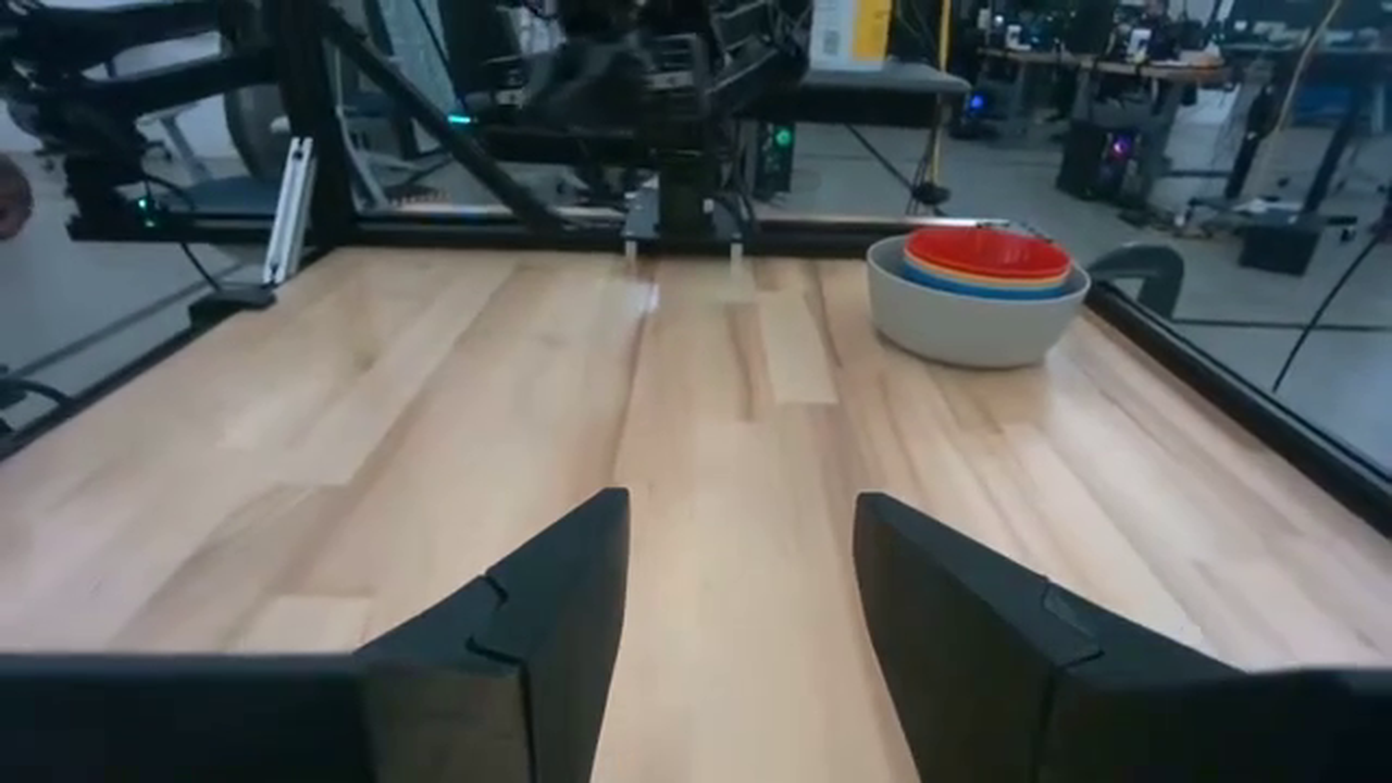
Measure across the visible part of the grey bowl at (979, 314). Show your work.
Actual size: about 13.7 cm
Edges: (868, 291), (1066, 324)
Size in pixels = sqrt((1066 - 868)^2 + (324 - 291)^2) = 201 px
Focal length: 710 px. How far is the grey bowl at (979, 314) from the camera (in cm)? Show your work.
Distance from the camera = focal length * actual size / size in pixels = 710 * 13.7 / 201 = 48.4 cm
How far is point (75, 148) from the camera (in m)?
0.657
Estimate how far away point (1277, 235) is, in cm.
350.5
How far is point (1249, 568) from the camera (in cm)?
33.2
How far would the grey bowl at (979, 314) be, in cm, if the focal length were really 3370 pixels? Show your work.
Distance from the camera = focal length * actual size / size in pixels = 3370 * 13.7 / 201 = 229.7 cm
